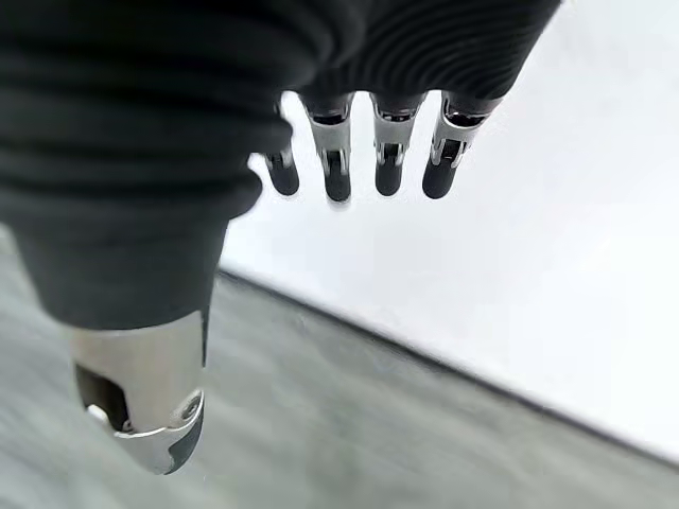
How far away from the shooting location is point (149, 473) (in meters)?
0.59

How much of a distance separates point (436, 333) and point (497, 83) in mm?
712

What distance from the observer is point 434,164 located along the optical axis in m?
0.17

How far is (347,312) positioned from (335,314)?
0.03 m

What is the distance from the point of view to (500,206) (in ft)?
1.68

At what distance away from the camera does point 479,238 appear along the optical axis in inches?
21.86

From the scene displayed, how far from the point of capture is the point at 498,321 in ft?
2.18

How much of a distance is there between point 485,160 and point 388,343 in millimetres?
454

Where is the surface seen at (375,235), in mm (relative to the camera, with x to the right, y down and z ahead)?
(96, -61, 598)

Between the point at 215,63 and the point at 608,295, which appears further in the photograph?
the point at 608,295

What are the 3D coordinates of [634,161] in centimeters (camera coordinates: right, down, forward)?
(40.8, -14.0, 43.2)

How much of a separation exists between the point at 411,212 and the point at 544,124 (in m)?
0.20

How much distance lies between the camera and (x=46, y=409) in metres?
0.62

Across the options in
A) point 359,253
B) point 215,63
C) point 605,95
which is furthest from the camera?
point 359,253

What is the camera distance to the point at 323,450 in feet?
2.10

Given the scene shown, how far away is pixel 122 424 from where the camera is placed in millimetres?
68

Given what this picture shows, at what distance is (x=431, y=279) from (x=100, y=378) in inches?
24.72

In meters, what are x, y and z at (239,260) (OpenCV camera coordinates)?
(-0.189, -0.022, 0.775)

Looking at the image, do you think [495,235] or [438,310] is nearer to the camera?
[495,235]

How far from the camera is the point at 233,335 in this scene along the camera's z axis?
0.75m

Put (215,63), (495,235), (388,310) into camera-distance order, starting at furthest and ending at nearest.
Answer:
(388,310), (495,235), (215,63)

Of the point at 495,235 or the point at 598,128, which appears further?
the point at 495,235

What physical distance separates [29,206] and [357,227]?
0.56 meters
